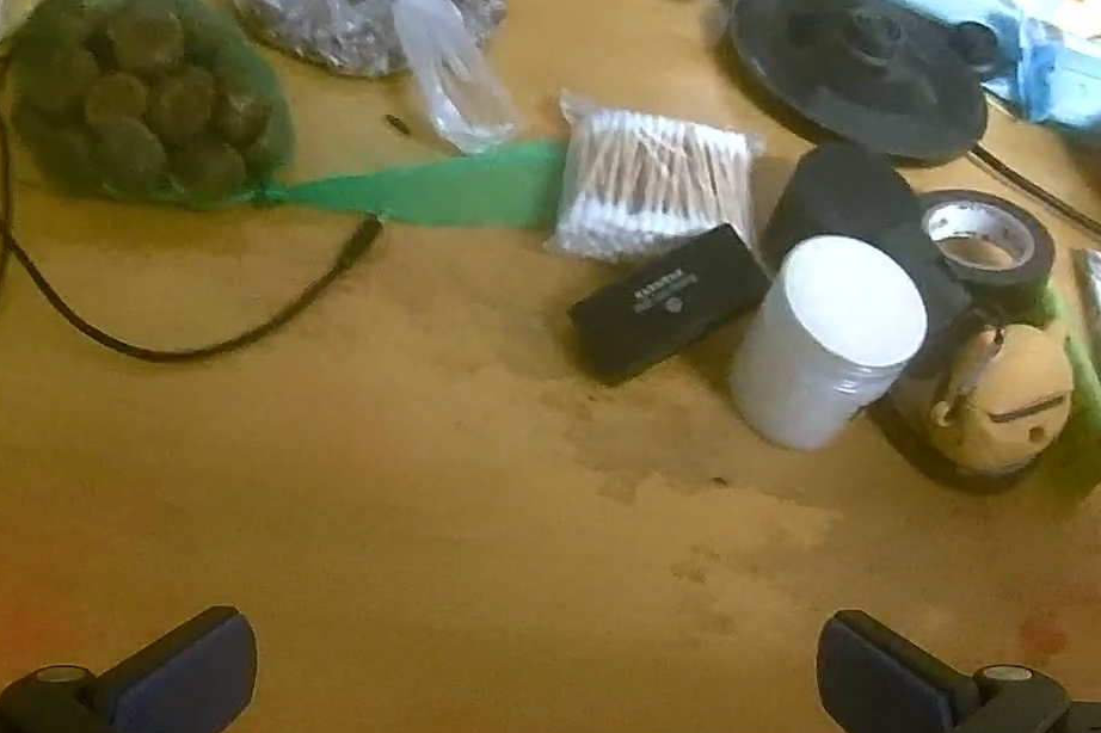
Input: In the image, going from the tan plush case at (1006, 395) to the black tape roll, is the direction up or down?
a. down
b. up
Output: b.
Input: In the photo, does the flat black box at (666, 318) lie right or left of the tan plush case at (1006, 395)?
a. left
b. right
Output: a.
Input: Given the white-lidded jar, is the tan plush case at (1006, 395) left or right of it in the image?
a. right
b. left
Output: a.
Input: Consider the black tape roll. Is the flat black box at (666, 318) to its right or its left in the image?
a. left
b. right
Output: a.
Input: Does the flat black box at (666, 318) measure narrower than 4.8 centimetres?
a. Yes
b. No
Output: a.
